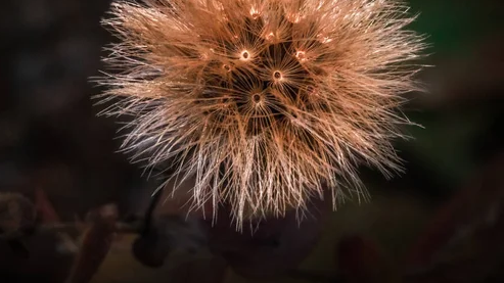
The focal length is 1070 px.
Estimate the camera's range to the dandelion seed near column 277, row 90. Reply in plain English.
I'd estimate 3.3in.
